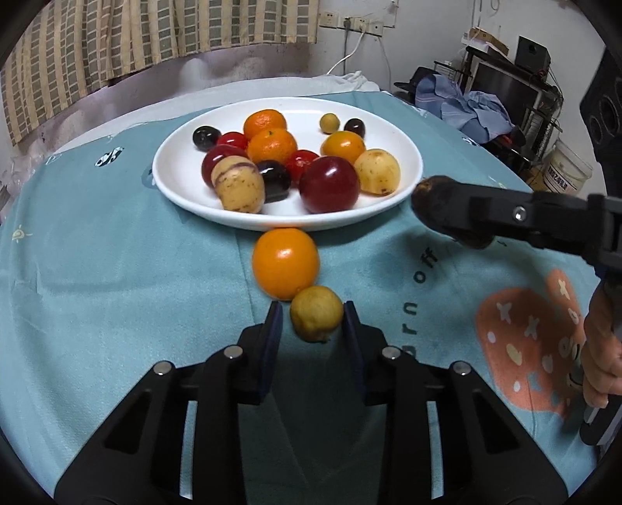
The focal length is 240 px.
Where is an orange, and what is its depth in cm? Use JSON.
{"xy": [285, 262], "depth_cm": 11.6}
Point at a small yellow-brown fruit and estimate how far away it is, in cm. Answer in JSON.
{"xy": [316, 312], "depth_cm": 10.3}
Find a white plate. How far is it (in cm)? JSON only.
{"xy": [179, 171], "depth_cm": 18.8}
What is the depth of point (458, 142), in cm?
31.5
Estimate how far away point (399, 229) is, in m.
0.17
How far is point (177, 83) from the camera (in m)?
0.69
